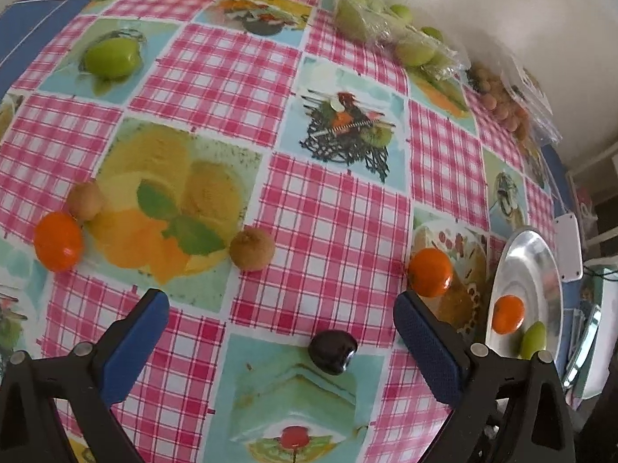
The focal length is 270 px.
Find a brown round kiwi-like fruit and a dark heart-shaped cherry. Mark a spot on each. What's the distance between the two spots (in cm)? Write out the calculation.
Brown round kiwi-like fruit: at (251, 250), depth: about 15.2 cm
Dark heart-shaped cherry: at (330, 350), depth: about 14.5 cm
Offset across the image: about 7.6 cm
Depth offset = 15.2 - 14.5 = 0.7 cm
Distance = sqrt(offset across the image^2 + depth offset^2) = sqrt(7.6^2 + 0.7^2) = 7.6 cm
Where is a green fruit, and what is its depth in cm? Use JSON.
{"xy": [113, 57], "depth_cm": 16.5}
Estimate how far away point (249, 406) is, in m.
0.140
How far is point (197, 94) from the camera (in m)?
0.200
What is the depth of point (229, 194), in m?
0.181
